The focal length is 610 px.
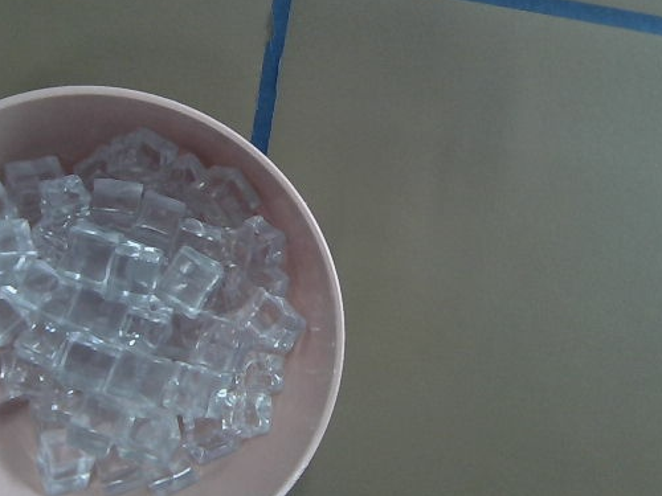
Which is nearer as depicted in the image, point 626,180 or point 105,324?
point 105,324

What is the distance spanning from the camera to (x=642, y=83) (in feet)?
1.15

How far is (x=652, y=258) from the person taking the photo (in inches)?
14.20

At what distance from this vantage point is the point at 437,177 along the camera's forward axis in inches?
13.61

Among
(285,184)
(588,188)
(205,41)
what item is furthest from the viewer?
(588,188)

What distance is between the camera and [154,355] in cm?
29.0

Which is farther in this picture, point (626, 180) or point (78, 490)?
point (626, 180)

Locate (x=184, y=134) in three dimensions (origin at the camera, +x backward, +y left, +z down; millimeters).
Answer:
(-264, 64, -50)

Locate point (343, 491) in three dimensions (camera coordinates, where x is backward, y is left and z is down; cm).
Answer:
(-35.7, -0.7, 13.9)

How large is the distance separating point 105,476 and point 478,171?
0.25 metres

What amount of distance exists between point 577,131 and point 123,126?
9.71 inches

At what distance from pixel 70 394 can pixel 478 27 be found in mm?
286

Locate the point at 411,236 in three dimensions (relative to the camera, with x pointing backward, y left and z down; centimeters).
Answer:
(-34.7, -4.5, -0.7)

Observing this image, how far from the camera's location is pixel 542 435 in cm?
36.4

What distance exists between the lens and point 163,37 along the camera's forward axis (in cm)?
32.7

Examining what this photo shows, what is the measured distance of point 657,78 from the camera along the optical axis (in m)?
0.35

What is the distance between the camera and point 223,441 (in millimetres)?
303

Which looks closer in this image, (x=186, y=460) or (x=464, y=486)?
(x=186, y=460)

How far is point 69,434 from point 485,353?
225 millimetres

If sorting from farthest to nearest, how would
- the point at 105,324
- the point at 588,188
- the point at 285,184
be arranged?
1. the point at 588,188
2. the point at 105,324
3. the point at 285,184

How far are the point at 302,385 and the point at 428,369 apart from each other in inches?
3.73

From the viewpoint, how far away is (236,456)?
0.30 metres
